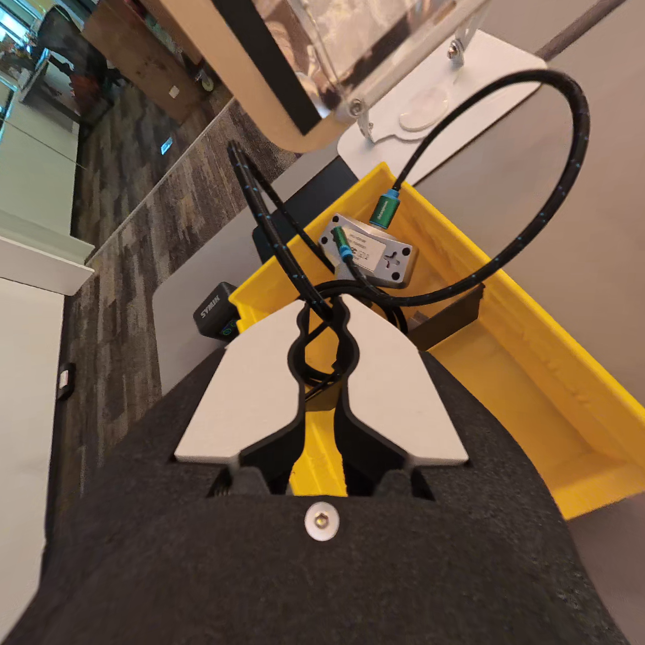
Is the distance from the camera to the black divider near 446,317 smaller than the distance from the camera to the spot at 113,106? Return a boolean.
true

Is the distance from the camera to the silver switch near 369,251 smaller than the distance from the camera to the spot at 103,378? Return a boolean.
true

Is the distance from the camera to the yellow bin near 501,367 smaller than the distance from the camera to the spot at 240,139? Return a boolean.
true

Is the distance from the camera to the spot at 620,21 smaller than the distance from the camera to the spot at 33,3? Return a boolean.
true

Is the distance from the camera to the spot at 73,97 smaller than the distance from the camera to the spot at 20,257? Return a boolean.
false

